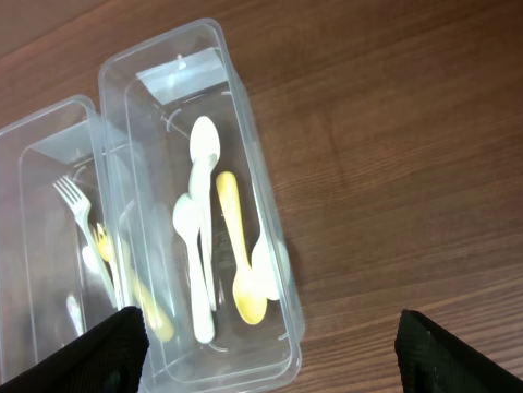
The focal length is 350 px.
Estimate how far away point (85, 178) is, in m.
0.45
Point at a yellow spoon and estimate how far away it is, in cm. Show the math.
Location: (250, 301)
Edges: (218, 176), (256, 324)
Size in the image = sqrt((256 - 218)**2 + (324 - 176)**2) = 153 px
Actual size ~ 15.8 cm
Depth = focal length * actual size / size in the image = 350 * 15.8 / 153 = 36.1 cm
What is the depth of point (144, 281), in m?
0.34
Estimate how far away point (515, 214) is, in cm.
31.9
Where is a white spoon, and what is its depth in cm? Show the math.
Location: (184, 217)
Edges: (182, 196), (203, 343)
Size in the image = sqrt((203 - 182)**2 + (343 - 196)**2) = 148 px
Actual size ~ 15.7 cm
Depth = focal length * actual size / size in the image = 350 * 15.7 / 148 = 37.1 cm
